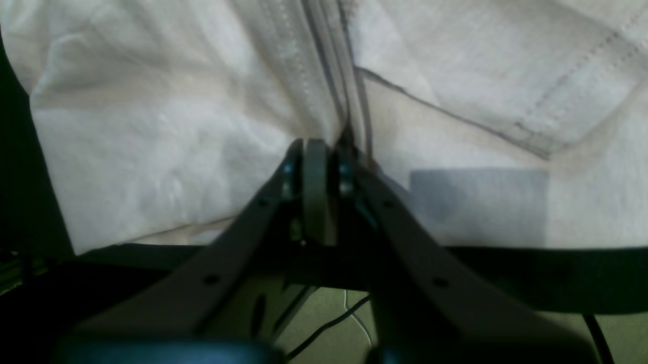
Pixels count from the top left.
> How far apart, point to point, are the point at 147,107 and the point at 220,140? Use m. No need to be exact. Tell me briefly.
Straight line: 0.05 metres.
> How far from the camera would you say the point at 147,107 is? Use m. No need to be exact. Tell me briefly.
Looks like 0.14 metres.
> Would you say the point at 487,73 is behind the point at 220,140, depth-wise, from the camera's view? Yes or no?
No
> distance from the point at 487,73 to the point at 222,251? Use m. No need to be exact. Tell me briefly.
Roughly 0.09 metres in a straight line.
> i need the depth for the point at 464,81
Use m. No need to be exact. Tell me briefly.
It's 0.09 metres away.
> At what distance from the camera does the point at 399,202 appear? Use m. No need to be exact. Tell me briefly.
It's about 0.08 metres away.
